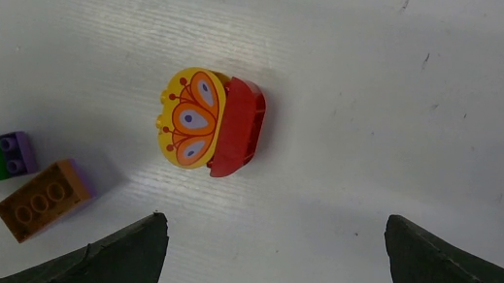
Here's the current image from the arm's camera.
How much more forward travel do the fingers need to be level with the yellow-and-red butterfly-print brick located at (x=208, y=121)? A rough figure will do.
4 in
